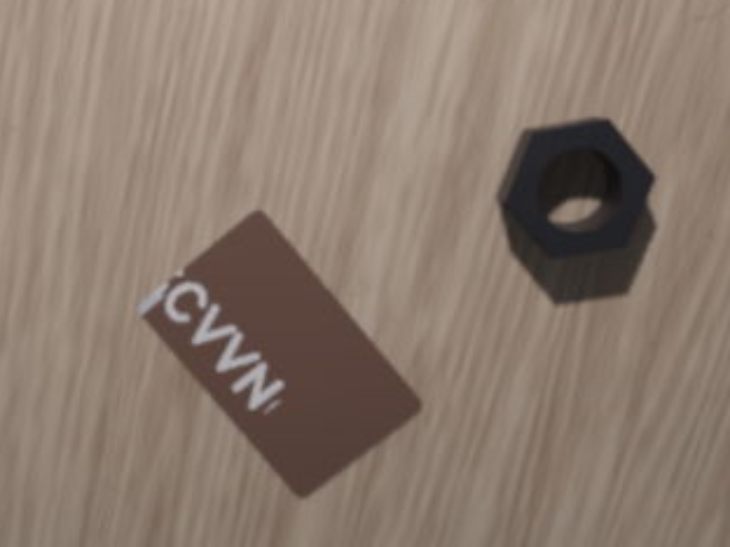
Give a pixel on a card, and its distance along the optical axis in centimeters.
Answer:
[279, 354], 30.9 centimeters

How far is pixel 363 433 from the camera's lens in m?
0.31

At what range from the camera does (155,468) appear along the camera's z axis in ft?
1.04

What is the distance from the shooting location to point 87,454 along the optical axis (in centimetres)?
31.7

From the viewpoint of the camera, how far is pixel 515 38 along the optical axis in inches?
11.38

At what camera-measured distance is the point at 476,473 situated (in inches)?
12.45

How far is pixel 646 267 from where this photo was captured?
0.991ft

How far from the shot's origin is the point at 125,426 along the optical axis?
0.32m

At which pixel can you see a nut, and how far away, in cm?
[616,197], 28.3 cm
